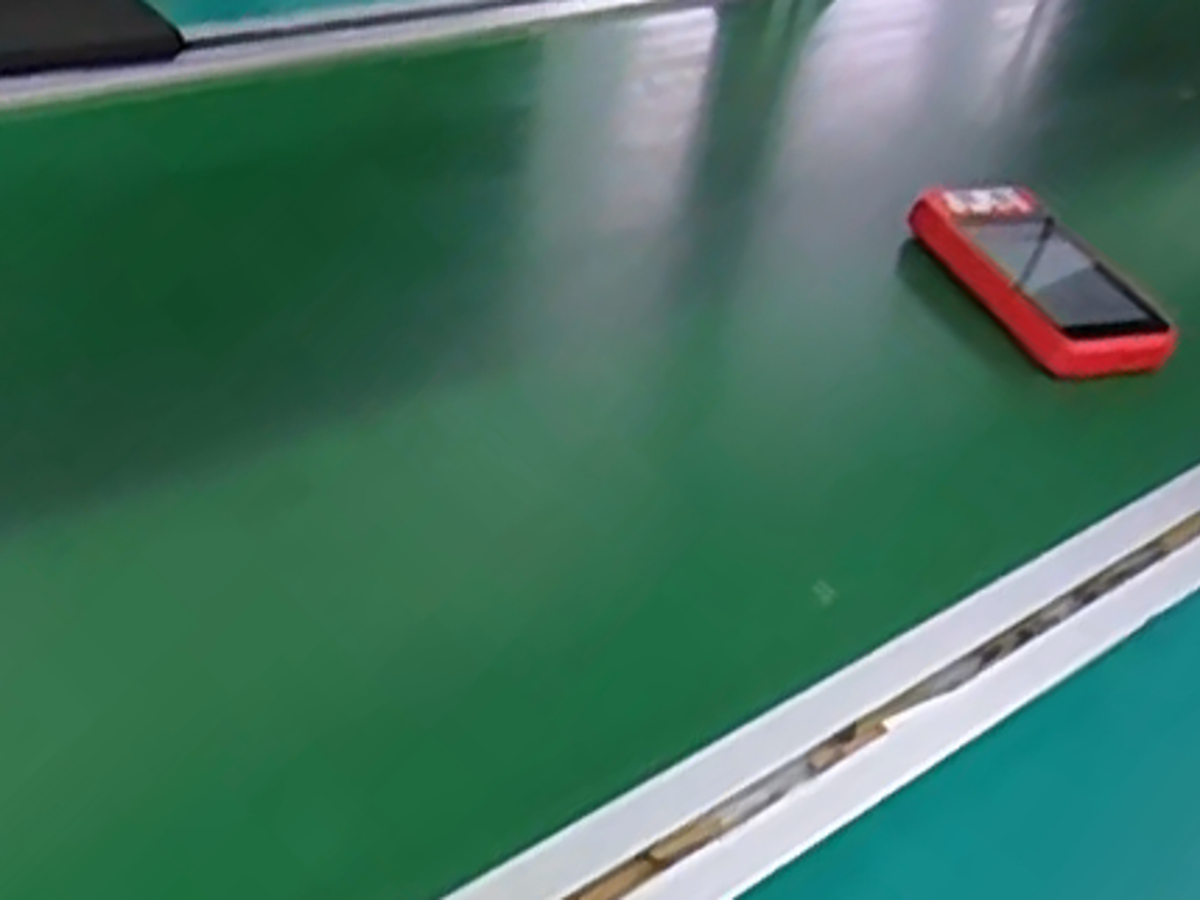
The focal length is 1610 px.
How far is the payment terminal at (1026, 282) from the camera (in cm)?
69.1
